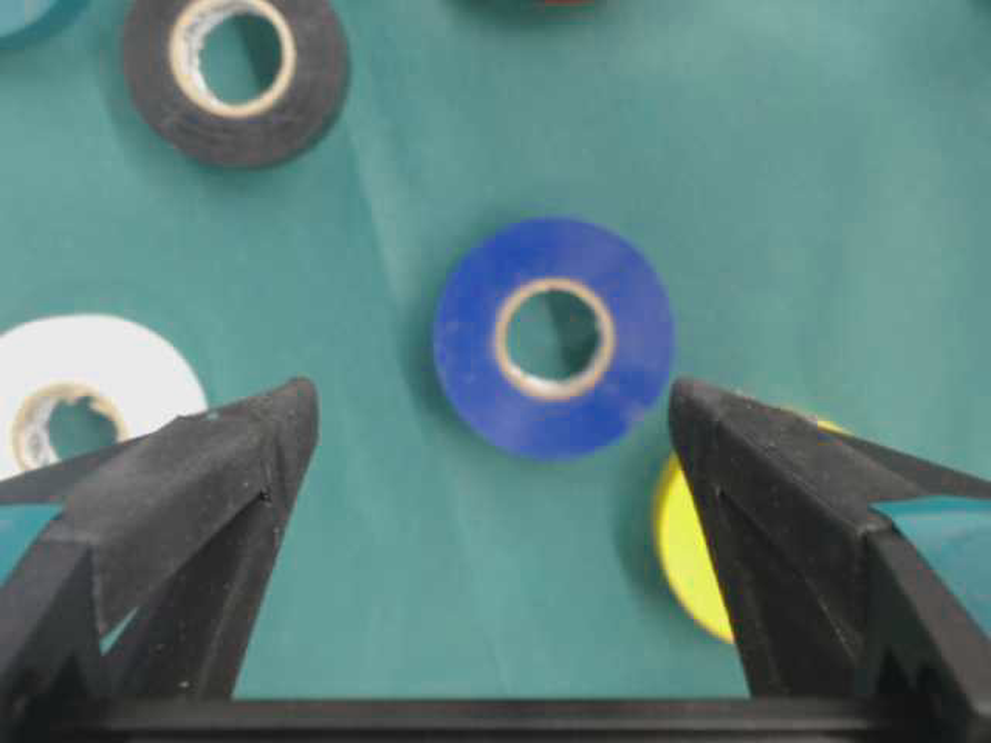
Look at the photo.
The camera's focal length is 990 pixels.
What distance is the blue tape from the camera at in millimeters? Return JSON.
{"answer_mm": 308}
Can you estimate how wide the blue tape actually is in millimeters? Return JSON.
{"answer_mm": 75}
Give me the range from the camera to the white roll at pixel x=124, y=362. (in millimeters) Return JSON.
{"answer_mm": 305}
What depth would a depth sensor at the camera report for the yellow roll at pixel x=682, y=540 in millimeters? Return JSON.
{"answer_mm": 311}
